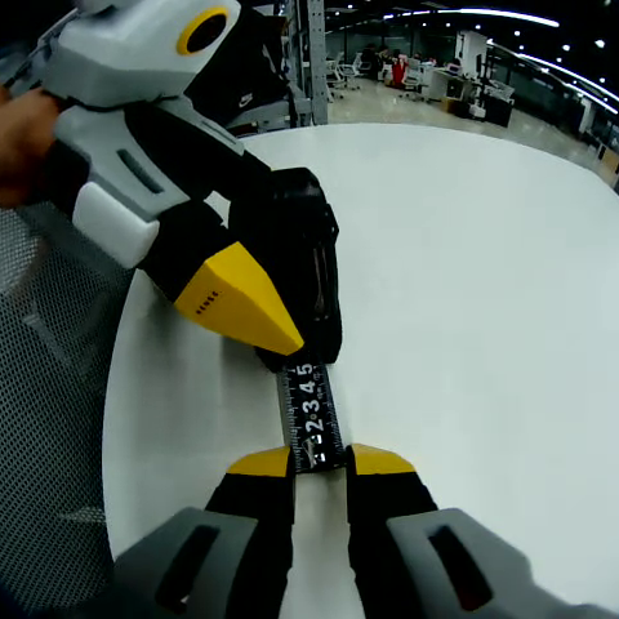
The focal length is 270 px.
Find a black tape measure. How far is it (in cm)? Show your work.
Position in the image: (306, 396)
Opposite edges: (287, 422), (335, 411)
Size in pixels = sqrt((335 - 287)^2 + (422 - 411)^2) = 49 px
Real size: about 2.4 cm
Distance from the camera = focal length * real size / size in pixels = 270 * 2.4 / 49 = 13.2 cm
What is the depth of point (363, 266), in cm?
19.2
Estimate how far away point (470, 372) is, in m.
0.144
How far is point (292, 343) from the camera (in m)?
0.101
